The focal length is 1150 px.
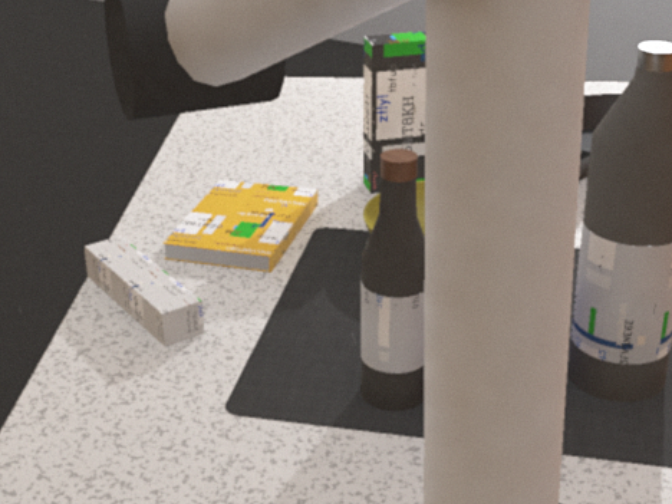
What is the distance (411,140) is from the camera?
4.677 ft

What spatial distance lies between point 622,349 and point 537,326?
472 mm

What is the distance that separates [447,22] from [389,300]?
18.75 inches

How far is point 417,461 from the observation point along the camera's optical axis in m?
0.958

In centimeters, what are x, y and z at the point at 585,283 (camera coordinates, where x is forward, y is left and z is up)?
(101.2, -21.7, -2.8)

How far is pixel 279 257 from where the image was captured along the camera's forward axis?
4.203ft

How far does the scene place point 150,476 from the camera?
941 millimetres

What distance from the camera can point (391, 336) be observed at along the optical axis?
988 millimetres

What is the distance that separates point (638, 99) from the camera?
3.068 ft

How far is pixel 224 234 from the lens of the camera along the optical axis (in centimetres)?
129.8

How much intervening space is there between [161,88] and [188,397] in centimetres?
36.6

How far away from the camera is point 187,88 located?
77.7 centimetres

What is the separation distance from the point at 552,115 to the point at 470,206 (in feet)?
0.183

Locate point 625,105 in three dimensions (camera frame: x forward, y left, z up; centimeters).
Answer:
(94.3, -23.4, 11.8)
